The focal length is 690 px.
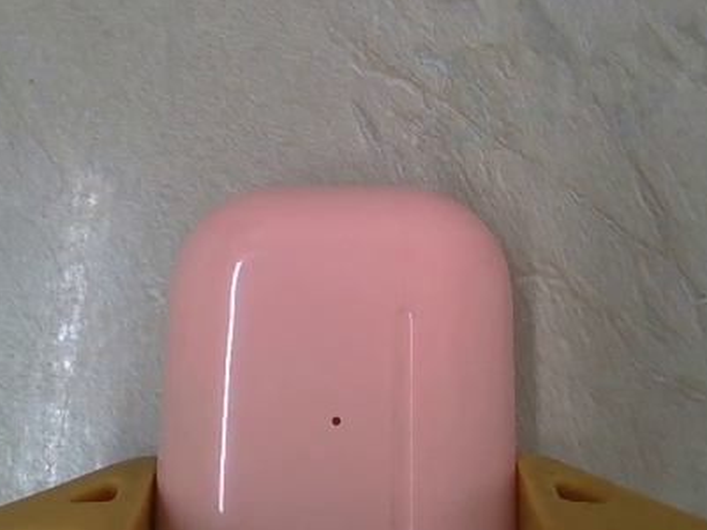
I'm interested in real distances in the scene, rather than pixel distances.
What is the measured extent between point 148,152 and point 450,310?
0.177ft

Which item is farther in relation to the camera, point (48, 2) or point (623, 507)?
point (48, 2)

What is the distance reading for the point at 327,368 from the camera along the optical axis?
0.268 ft

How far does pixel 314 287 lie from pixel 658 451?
57 mm

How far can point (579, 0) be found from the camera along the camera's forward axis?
11.2 cm

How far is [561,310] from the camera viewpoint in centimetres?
10.3

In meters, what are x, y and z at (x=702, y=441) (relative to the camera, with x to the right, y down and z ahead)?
(0.050, 0.025, 0.100)

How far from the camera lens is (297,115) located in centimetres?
10.8

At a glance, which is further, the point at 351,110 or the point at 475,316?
the point at 351,110

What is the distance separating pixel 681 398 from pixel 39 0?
11.8 cm

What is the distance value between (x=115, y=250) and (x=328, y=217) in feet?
0.122

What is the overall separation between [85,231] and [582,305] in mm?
76

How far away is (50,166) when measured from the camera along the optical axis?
0.105 meters

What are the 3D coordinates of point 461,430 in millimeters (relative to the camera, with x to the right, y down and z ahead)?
(13, 19, 82)

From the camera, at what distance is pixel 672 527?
7.4cm

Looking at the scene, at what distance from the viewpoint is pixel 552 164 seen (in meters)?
0.107

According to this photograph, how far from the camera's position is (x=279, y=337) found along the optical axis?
0.270ft

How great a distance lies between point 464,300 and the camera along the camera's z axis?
0.085 meters

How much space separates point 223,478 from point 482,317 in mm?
36

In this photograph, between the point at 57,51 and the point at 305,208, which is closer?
the point at 305,208

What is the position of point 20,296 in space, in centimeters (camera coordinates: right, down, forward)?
(-5.0, 0.5, 10.2)
